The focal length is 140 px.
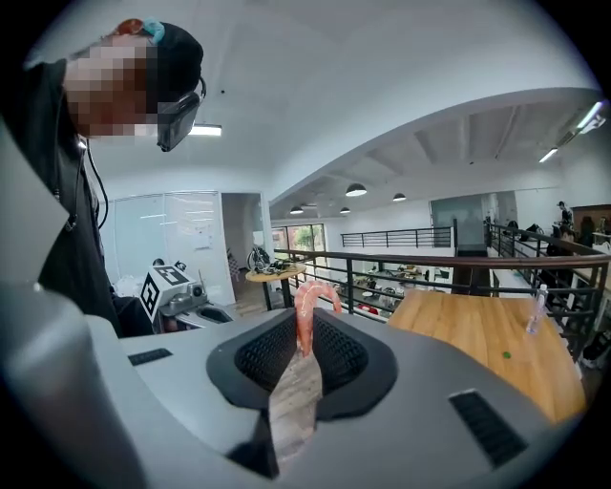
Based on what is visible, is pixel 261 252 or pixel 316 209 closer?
pixel 261 252

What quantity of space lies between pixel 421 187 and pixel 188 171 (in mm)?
6903

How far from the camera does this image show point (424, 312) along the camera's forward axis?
2.087 ft

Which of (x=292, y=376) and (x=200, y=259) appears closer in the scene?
(x=292, y=376)

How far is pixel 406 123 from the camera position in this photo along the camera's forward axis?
0.80 metres

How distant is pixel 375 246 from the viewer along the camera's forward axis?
6.57 meters

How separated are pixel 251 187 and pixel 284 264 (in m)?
1.73

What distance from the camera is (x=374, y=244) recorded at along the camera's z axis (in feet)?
21.65

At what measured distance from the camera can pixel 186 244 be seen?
6.908 ft

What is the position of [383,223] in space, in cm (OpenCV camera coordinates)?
(354.5, -88.8, 609.8)

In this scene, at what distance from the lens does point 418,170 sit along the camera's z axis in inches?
166.72

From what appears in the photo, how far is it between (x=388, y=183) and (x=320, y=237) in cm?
438.2

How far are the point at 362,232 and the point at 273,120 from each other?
630.5cm

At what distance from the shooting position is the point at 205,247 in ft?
7.59

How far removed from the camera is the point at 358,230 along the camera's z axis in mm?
7289

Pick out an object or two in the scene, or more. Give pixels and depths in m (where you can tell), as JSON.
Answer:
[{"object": "wooden table", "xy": [478, 333]}, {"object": "curved pink shrimp", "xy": [310, 315]}, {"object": "small bottle", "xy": [537, 310]}, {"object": "black railing", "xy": [420, 263], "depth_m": 0.961}]

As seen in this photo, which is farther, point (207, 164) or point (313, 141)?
point (207, 164)

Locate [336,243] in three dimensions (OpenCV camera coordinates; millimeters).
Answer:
(1793, 33, 8223)
